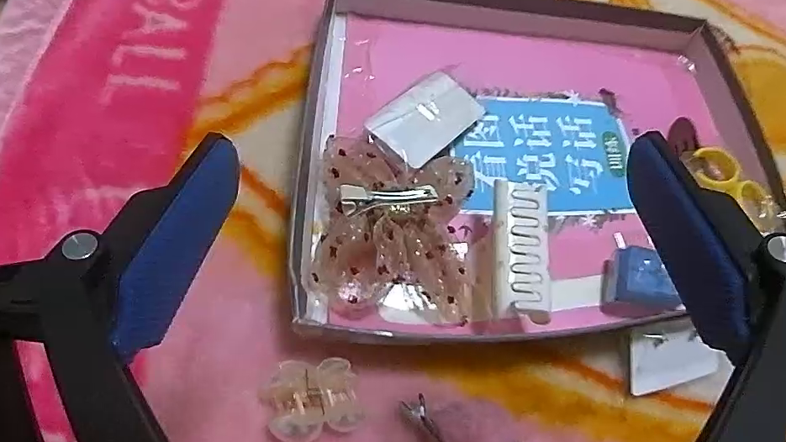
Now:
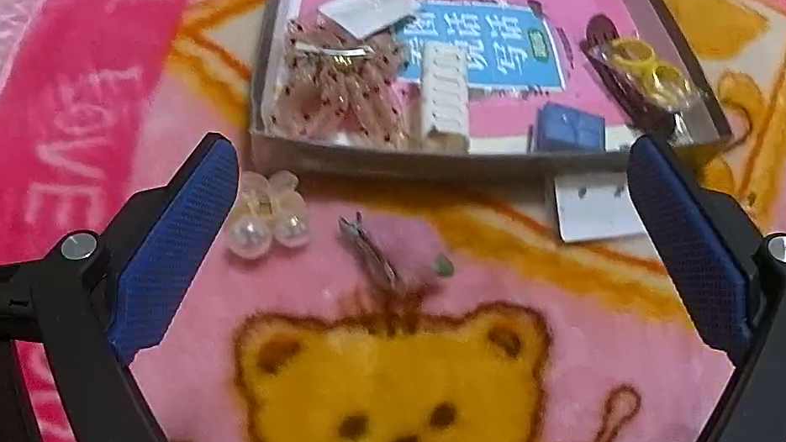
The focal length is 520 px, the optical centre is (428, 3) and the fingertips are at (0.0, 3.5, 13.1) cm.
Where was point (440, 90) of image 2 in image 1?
[518, 251]
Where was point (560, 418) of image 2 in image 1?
out of view
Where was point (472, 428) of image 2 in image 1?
out of view
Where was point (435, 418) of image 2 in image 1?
out of view
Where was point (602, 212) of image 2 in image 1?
[676, 360]
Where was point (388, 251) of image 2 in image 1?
out of view
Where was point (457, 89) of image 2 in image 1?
[537, 248]
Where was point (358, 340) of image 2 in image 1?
out of view
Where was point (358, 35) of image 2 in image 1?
[415, 164]
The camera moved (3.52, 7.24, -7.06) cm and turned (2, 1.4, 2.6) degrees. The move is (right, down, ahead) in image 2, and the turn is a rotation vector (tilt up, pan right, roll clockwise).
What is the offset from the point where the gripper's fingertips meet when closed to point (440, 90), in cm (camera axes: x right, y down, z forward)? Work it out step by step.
In image 1: (518, 251)
Lens distortion: too large to triangulate
Depth ≈ 28.5 cm
Right of the camera = (x − centre x) × depth / focal length = (440 − 428) × 28.5 / 520 = 0.7 cm
Down from the camera = (y − centre y) × depth / focal length = (90 − 3) × 28.5 / 520 = 4.8 cm
Offset = (right, down, depth) − fingertips = (0.7, 4.8, 28.5) − (0.0, 3.5, 13.1) = (0.7, 1.3, 15.4) cm
Between the fingers? no
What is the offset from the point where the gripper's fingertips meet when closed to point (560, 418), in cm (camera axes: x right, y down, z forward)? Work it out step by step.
In image 1: out of view, so can't triangulate
Depth ≈ 18.0 cm
Right of the camera ≈ 6.2 cm
Down from the camera ≈ 19.6 cm
Offset = (right, down, depth) − fingertips = (6.2, 19.6, 18.0) − (0.0, 3.5, 13.1) = (6.2, 16.1, 4.9) cm
Between the fingers? no
